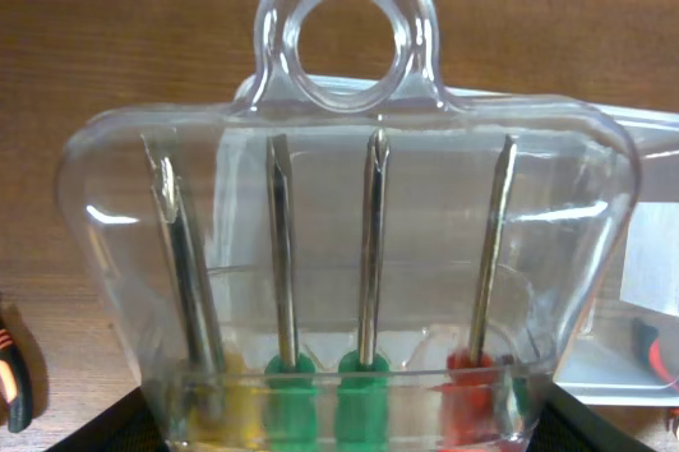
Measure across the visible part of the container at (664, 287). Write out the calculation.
Actual size ≈ 18.6 cm
Edge pixels: (633, 404), (675, 114)
Apparent size = sqrt((675 - 633)^2 + (404 - 114)^2) = 293 px
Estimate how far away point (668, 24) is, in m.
0.354
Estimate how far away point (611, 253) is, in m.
0.346
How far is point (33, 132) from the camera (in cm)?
32.5
